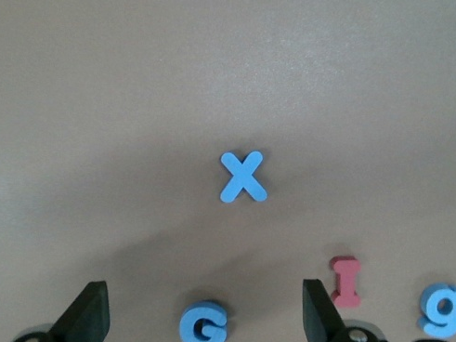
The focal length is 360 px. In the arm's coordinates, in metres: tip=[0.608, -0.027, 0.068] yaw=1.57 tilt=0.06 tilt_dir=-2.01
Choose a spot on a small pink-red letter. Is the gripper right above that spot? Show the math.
Small pink-red letter: at (345, 267)
Where the gripper would land: (217, 239)
Offset right in the image ≈ 0.080 m
Offset up in the image ≈ -0.015 m
Image right, in the arm's axes = (cos(yaw), sin(yaw)) = (cos(1.57), sin(1.57)) = (0.001, 1.000)
Image up, in the arm's axes = (-sin(yaw), cos(yaw)) = (-1.000, 0.001)
Move = offset right · image right + offset up · image up = 0.080 · (0.001, 1.000) + (-0.015) · (-1.000, 0.001) = (0.015, 0.080) m
New position = tip + move = (0.608, -0.027) + (0.015, 0.080) = (0.623, 0.053) m
Distance to move = √(0.015² + 0.080²) = 0.081 m
Lined up (within 0.02 m)? 0.081 ≥ 0.02, so no
